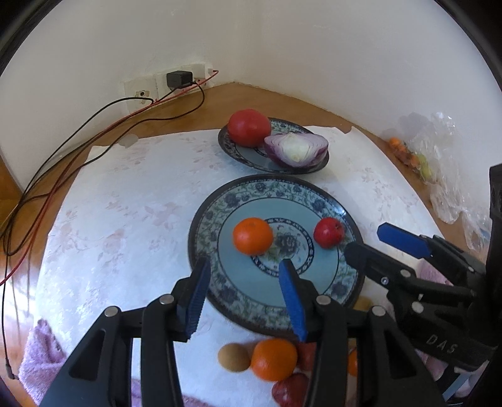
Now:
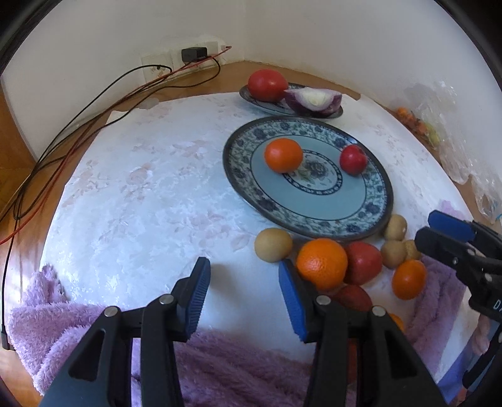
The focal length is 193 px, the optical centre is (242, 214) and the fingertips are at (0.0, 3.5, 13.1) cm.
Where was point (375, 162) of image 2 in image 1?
[353, 230]
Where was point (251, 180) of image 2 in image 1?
[215, 264]
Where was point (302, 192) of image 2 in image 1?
[267, 276]
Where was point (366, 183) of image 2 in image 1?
[340, 257]
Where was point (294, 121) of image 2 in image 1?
[272, 179]
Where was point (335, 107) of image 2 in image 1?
[319, 161]
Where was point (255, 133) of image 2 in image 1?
[227, 199]
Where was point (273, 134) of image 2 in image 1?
[246, 198]
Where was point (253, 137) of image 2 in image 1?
[224, 205]
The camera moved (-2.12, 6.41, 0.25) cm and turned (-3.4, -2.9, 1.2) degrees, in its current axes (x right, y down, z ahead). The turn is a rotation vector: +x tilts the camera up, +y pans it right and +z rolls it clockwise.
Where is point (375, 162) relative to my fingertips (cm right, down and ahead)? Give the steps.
Same point in image 1: (353, 230)
Lens distortion: too large to triangulate
Depth by eye ≈ 17.7 cm
Right of the camera ≈ 15.3 cm
Down from the camera ≈ -6.0 cm
Offset = (right, down, depth) - fingertips = (15.3, -6.0, 17.7) - (0.0, 3.5, 13.1) = (15.3, -9.5, 4.6) cm
Would closing now pinch that exact spot? no
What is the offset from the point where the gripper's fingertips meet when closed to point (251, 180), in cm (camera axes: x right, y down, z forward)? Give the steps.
Same point in image 1: (215, 264)
Lens distortion: small
With the camera's turn undone = (215, 264) rotated by (3.4, 2.9, -1.2) degrees = (226, 252)
Parallax in y = 252 - 180 = 72 px
Pixels from centre = 252 - 214 = 38 px
Depth = (focal length × move down - pixels from centre × move ahead) / parallax = (193 × 6.41 - 38 × 0.25) / 72 = (1237.13 - 9.5) / 72 = 1227.63 / 72 = 17.1 cm
Right of the camera = (x - centre x) × depth / focal length = (251 - 242) × 17.1 / 193 = 0.8 cm
Down from the camera = (y - centre y) × depth / focal length = (180 - 214) × 17.1 / 193 = -3.0 cm
Offset = (right, down, depth) - fingertips = (0.8, -3.0, 17.1) - (0.0, 3.5, 13.1) = (0.8, -6.5, 4.0) cm
Would closing now pinch that exact spot? no
